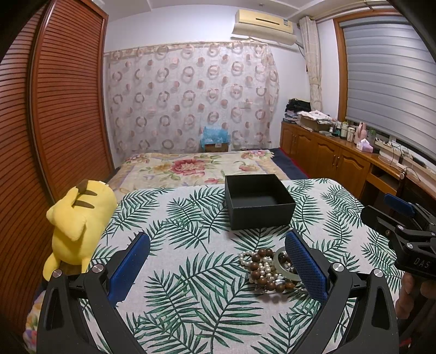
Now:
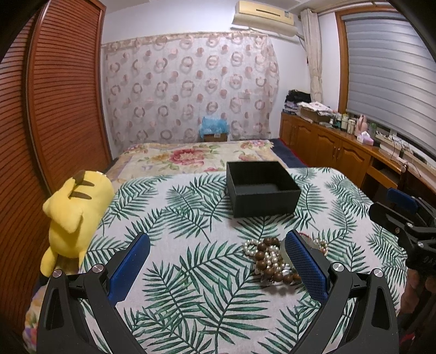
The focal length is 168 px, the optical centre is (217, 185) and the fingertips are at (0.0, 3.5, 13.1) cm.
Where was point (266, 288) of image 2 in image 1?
[260, 296]
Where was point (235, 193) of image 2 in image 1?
[231, 207]
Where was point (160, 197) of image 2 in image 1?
[162, 209]
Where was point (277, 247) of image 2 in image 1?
[271, 258]
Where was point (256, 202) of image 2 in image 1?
[252, 214]
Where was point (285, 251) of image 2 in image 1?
[278, 261]
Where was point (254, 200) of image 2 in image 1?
[250, 213]
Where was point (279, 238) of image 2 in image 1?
[273, 249]
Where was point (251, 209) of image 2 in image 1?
[248, 221]
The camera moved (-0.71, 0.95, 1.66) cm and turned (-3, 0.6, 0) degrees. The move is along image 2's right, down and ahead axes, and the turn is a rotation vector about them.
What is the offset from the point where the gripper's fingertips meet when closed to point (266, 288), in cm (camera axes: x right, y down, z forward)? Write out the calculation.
Same point in image 1: (260, 296)
Lens distortion: too large to triangulate
Estimated depth ≈ 19.1 cm
Right of the camera ≈ 6.6 cm
Down from the camera ≈ 14.0 cm
From the fingertips = (right, down, depth) − fingertips = (6.6, 14.0, 19.1) − (0.0, 3.5, 13.1) = (6.6, 10.5, 6.0) cm
Between the fingers? no
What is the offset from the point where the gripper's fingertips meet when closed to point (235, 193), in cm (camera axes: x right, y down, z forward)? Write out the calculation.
Same point in image 1: (231, 207)
Lens distortion: small
Without the rotation = (231, 207) rotated by (3, -0.6, 0) degrees = (229, 198)
Disparity in x = 229 − 235 = -6 px, too small to triangulate
Estimated depth ≈ 28.7 cm
Right of the camera ≈ 2.9 cm
Down from the camera ≈ 1.4 cm
From the fingertips = (right, down, depth) − fingertips = (2.9, 1.4, 28.7) − (0.0, 3.5, 13.1) = (2.9, -2.1, 15.6) cm
Between the fingers? no
